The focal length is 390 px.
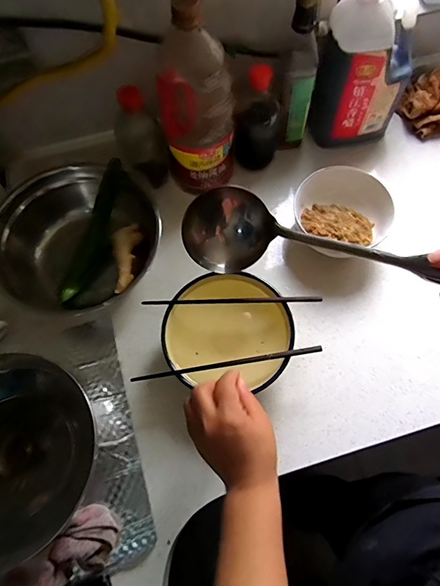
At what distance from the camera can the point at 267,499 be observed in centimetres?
37.1

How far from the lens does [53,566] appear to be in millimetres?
465

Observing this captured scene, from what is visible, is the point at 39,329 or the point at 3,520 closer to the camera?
the point at 3,520

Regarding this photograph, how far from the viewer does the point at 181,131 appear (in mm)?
568

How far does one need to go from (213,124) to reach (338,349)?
38.4cm

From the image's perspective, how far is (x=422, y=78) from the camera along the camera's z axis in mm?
733

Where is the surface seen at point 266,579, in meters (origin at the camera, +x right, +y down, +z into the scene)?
(0.040, 0.244, 0.332)

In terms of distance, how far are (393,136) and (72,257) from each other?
2.102 feet

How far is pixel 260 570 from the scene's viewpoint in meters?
0.33

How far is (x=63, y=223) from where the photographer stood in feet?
2.06

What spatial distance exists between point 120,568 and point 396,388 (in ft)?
1.46

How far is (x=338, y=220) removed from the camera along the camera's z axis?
24.78 inches

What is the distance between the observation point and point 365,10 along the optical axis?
54.3 cm

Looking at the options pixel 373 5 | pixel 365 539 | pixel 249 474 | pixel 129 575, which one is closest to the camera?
pixel 249 474

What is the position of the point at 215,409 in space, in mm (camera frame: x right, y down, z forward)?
(-5, 119, 398)

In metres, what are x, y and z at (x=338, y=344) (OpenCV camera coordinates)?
(0.182, 0.079, 0.601)

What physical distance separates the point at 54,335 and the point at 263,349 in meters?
0.36

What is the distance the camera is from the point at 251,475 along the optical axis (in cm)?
37.5

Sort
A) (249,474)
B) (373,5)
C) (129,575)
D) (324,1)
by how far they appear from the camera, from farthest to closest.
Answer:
(324,1) → (373,5) → (129,575) → (249,474)

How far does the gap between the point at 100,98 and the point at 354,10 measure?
1.358 feet

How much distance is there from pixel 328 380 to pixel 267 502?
9.80 inches

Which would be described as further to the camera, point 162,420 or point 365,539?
point 162,420

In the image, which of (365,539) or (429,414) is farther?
(429,414)
